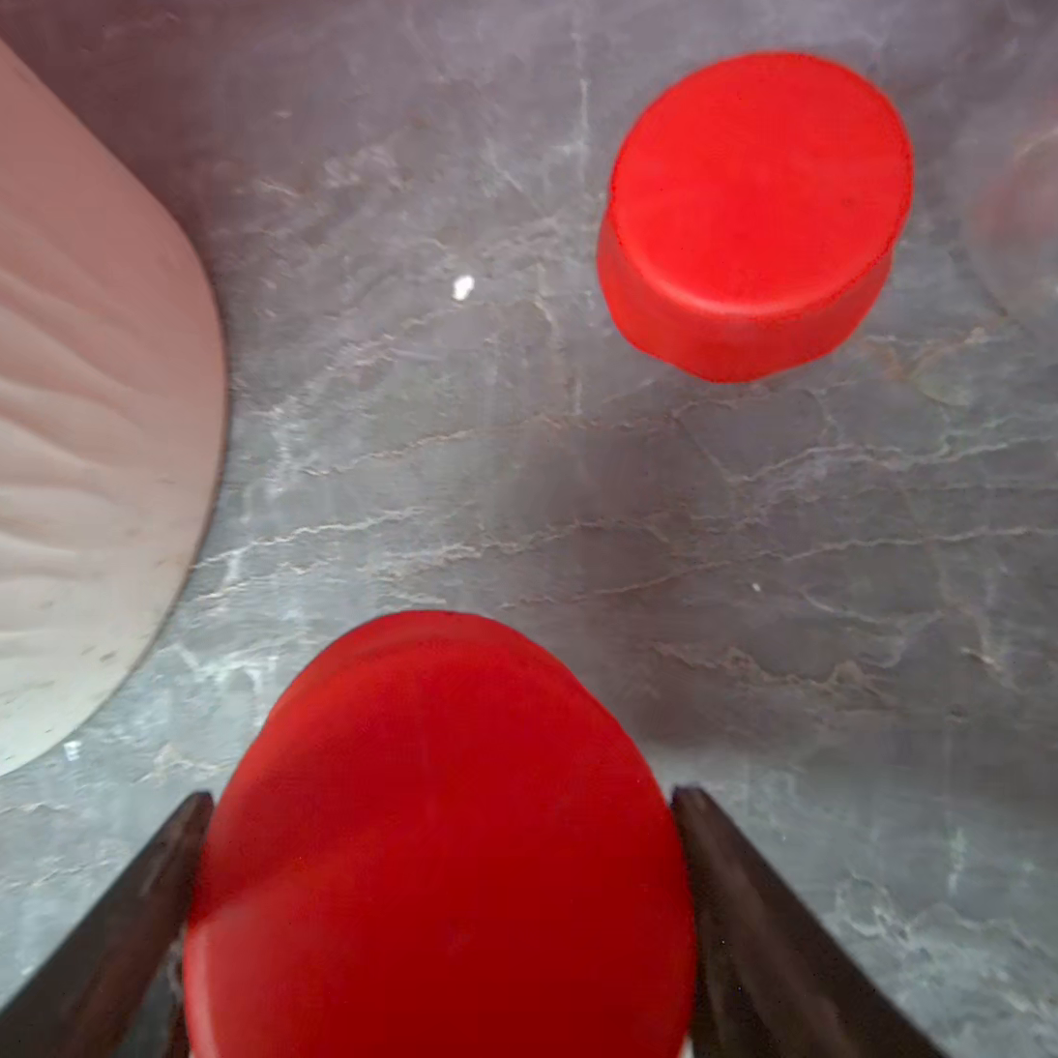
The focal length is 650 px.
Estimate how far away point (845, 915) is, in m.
0.141
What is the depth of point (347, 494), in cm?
19.6
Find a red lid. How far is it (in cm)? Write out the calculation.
Position in the image: (759, 201)
Edge pixels: (614, 170), (890, 260)
Apparent span = √((890 - 614)² + (260 - 170)²) = 290 px
Actual span ≈ 6.3 cm
Distance = focal length · actual span / apparent span = 650 · 6.3 / 290 = 14.1 cm
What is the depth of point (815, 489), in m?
0.159
